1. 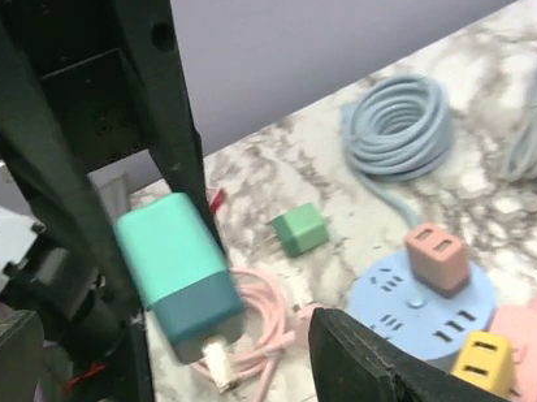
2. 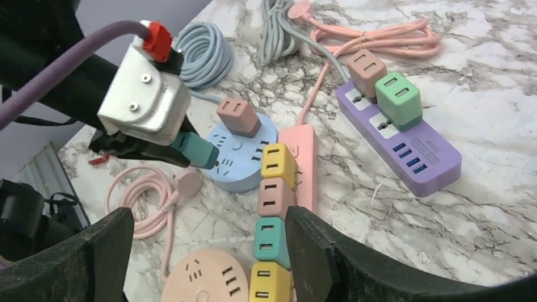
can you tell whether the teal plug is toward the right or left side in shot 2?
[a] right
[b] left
a
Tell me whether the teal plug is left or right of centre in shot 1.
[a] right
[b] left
b
